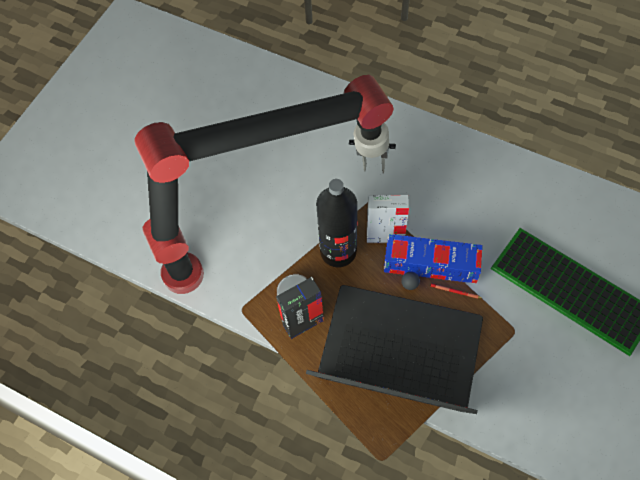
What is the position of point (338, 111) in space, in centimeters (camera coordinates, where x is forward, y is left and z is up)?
(148.5, -3.6, 25.2)

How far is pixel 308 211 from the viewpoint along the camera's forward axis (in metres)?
1.870

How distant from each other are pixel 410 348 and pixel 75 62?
48.06 inches

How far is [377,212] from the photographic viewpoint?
1.686 meters

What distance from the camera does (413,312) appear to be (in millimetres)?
1728

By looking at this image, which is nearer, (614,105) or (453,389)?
(453,389)

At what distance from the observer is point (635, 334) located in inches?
66.37

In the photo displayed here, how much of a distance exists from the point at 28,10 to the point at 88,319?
4.668 ft

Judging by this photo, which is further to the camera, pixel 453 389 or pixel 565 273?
pixel 565 273

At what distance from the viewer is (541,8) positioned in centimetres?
302.4

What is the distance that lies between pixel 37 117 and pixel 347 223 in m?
0.962

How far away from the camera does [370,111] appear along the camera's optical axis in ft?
4.915

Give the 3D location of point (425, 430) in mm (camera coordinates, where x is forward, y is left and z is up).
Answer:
(2306, -321, -580)

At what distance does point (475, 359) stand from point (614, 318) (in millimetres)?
331

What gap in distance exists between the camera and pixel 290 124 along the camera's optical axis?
1446 mm

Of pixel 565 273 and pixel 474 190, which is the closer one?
pixel 565 273

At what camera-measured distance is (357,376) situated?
166.7cm

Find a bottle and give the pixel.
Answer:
(337, 224)
